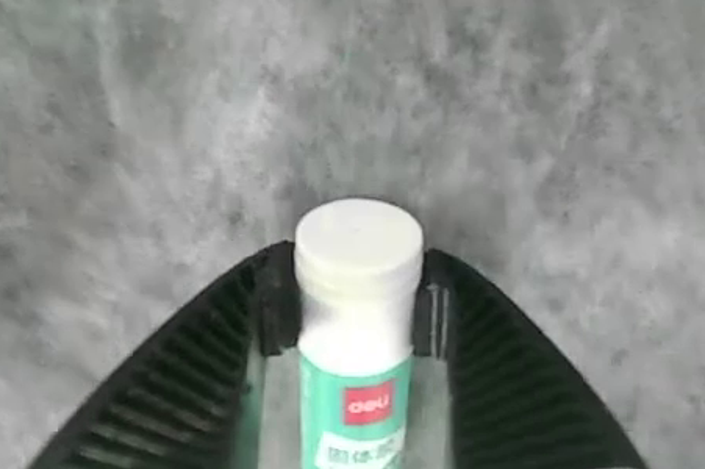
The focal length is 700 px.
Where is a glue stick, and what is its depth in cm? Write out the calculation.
Pixel: (360, 246)
Endpoints: (300, 365), (410, 365)
Size in pixels = 410 - 300 = 110 px
Actual size: about 1.9 cm
Distance = focal length * actual size / size in pixels = 700 * 1.9 / 110 = 12.1 cm
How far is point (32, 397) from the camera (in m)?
0.154
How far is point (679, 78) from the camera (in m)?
0.118
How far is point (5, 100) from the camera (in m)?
0.123
